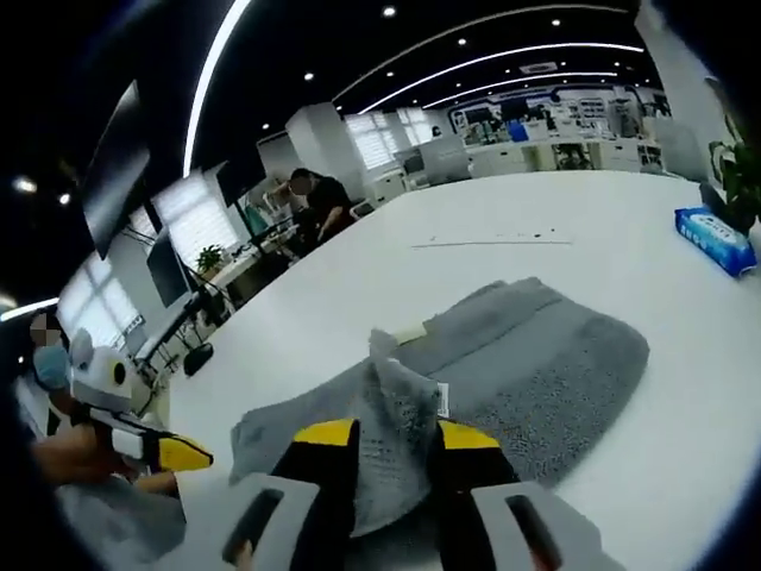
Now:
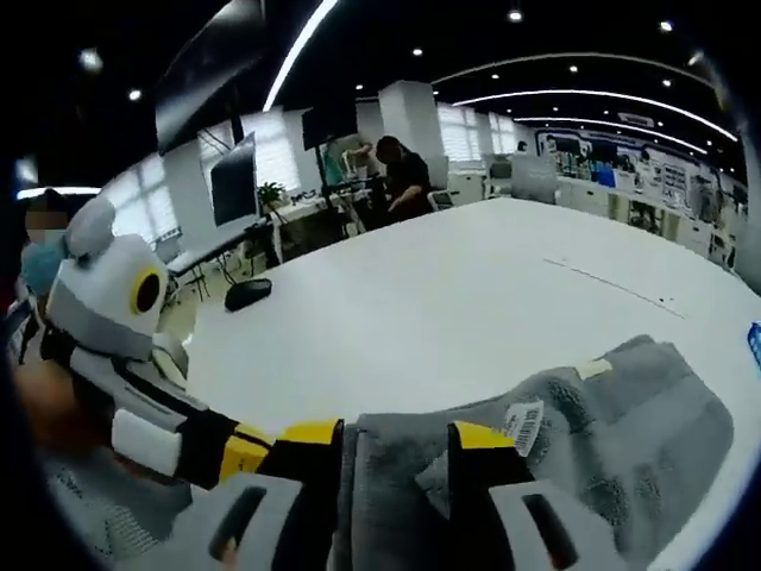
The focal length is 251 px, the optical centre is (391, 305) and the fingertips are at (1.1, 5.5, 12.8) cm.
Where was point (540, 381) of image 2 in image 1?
[364, 358]
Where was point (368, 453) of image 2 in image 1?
[244, 436]
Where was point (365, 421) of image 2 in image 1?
[247, 411]
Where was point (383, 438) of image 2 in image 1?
[255, 424]
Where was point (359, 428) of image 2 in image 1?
[242, 421]
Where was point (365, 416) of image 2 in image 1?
[248, 409]
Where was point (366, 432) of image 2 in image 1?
[246, 422]
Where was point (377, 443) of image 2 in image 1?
[250, 428]
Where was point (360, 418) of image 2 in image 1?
[245, 414]
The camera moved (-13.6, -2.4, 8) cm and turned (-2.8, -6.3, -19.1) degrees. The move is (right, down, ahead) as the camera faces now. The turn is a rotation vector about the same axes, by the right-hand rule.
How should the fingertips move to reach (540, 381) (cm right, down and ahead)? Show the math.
Match in image 1: (364, 358)
Lens distortion: too large to triangulate
Depth: about 15.2 cm
Right of the camera: about 10.7 cm
Down from the camera: about 5.5 cm
From the fingertips = (right, down, depth) - fingertips = (10.7, 5.5, 15.2) - (1.1, 5.5, 12.8) = (9.6, 0.0, 2.4) cm
Between the fingers? no
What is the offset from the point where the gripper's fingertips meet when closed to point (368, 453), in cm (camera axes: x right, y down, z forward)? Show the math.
Match in image 1: (244, 436)
Lens distortion: too large to triangulate
Depth: about 13.4 cm
Right of the camera: about -1.4 cm
Down from the camera: about 9.1 cm
From the fingertips = (right, down, depth) - fingertips = (-1.4, 9.1, 13.4) - (1.1, 5.5, 12.8) = (-2.5, 3.6, 0.6) cm
Between the fingers? no
